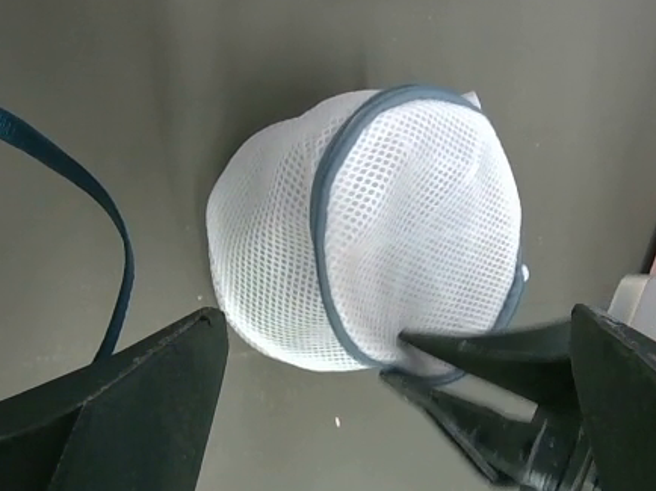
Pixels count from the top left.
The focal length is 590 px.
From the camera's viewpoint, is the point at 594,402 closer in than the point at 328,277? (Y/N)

Y

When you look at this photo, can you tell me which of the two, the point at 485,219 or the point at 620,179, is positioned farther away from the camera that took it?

The point at 620,179

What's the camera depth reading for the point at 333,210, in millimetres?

Approx. 263 mm

